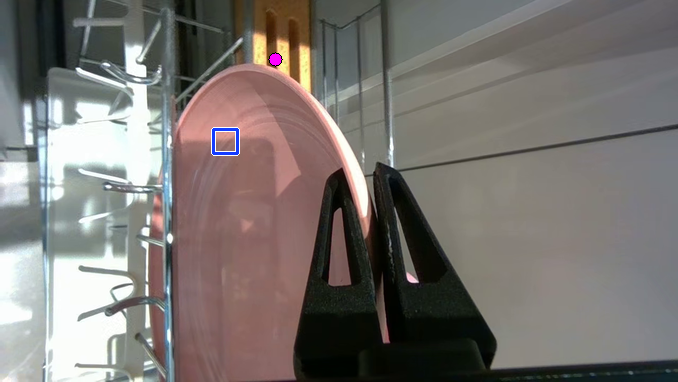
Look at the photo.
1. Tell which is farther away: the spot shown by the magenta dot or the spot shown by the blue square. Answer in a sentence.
The spot shown by the magenta dot is deeper.
